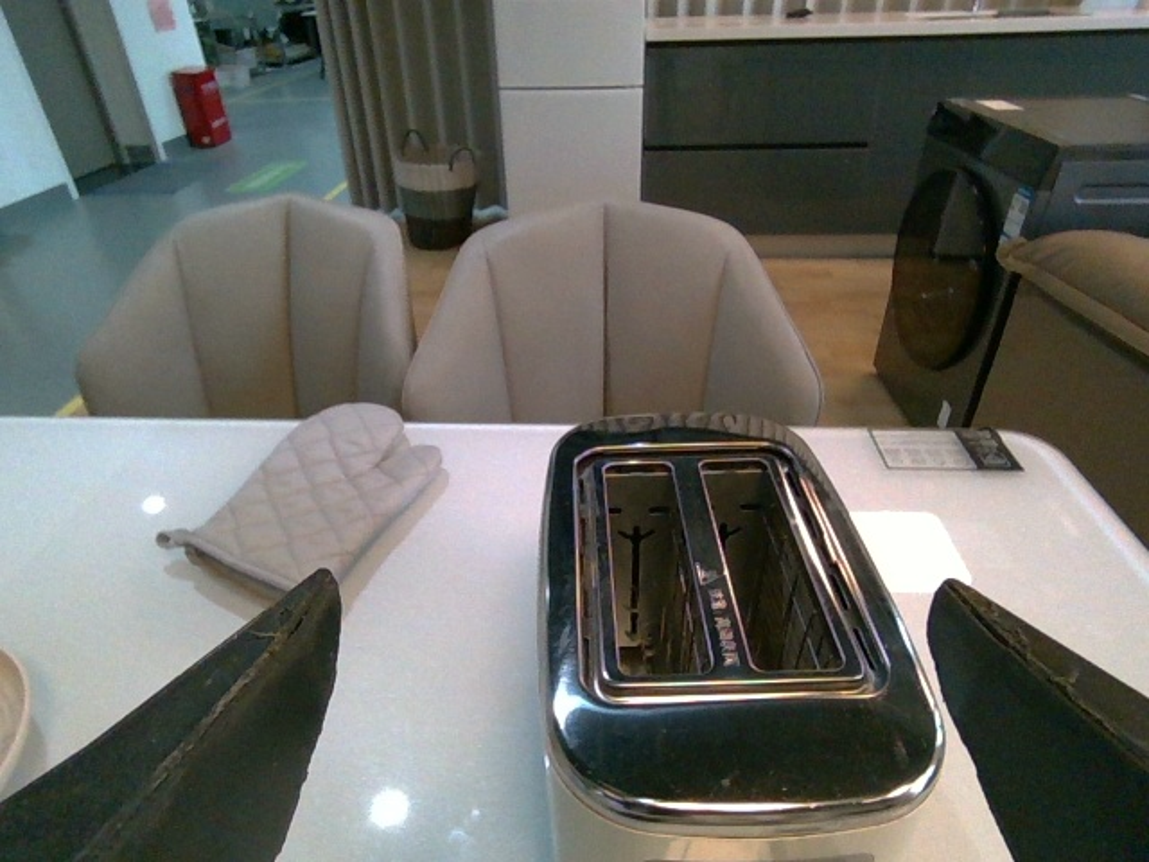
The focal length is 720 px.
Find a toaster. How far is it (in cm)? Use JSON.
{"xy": [740, 708], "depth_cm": 26.6}
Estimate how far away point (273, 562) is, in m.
0.557
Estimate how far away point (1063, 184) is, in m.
1.485
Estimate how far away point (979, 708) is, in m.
0.089
